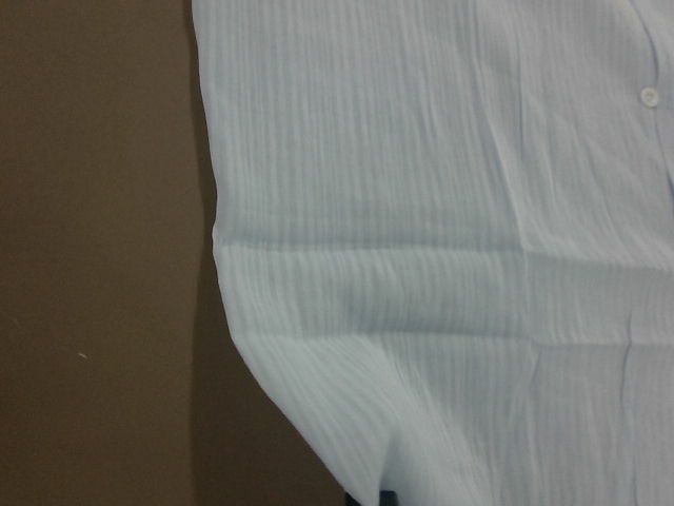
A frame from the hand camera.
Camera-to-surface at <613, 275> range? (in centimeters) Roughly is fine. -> Roughly 25cm.
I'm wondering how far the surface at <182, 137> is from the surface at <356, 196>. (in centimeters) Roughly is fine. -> The distance is about 8cm.
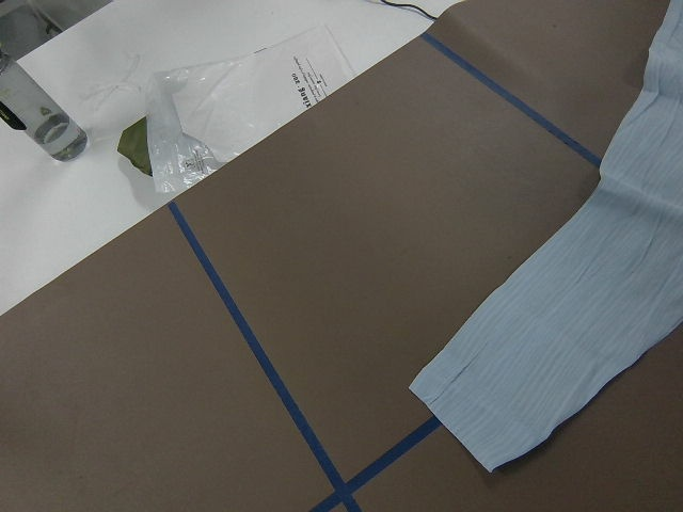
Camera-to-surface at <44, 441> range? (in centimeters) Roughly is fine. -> Roughly 51cm.
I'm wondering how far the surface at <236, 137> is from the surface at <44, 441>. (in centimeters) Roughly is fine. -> The distance is about 48cm.
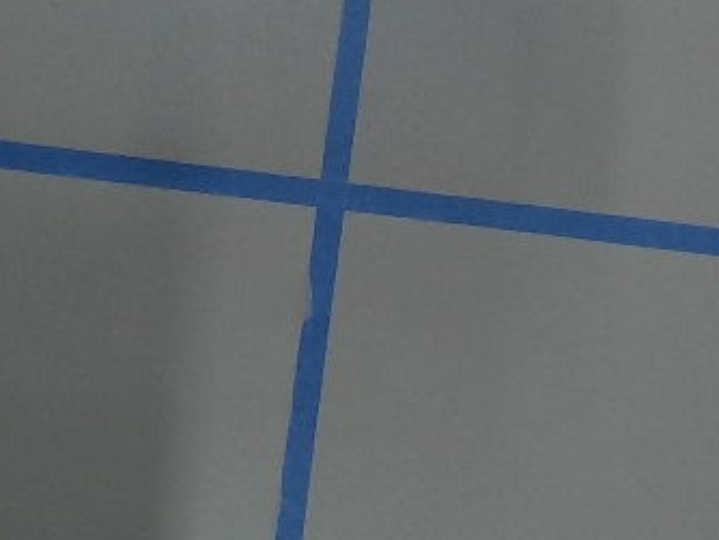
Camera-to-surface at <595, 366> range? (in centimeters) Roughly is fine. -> Roughly 36cm.
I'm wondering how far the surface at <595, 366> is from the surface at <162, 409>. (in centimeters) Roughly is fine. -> The distance is about 15cm.
